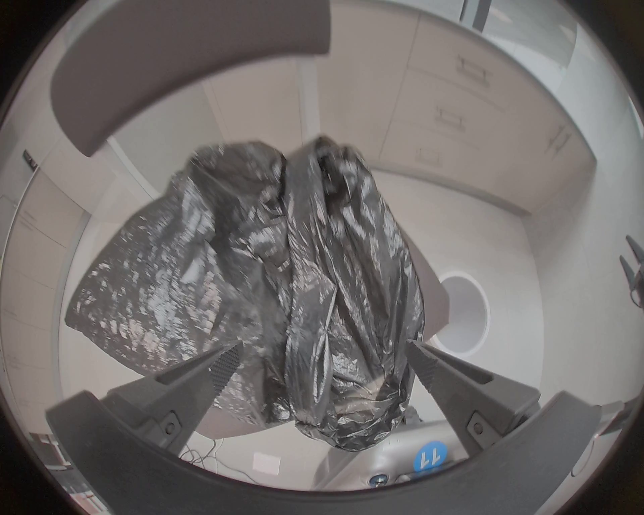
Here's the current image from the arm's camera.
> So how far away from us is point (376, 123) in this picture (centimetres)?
About 58.9 centimetres.
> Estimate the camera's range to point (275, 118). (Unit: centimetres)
The camera is 61.8 centimetres from point (275, 118).
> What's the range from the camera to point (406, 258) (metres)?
The depth is 0.167 metres.
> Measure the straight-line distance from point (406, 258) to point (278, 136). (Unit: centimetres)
~84.0 centimetres
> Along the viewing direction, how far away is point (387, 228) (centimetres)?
The depth is 16.9 centimetres.
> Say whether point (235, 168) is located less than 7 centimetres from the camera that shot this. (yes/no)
No.
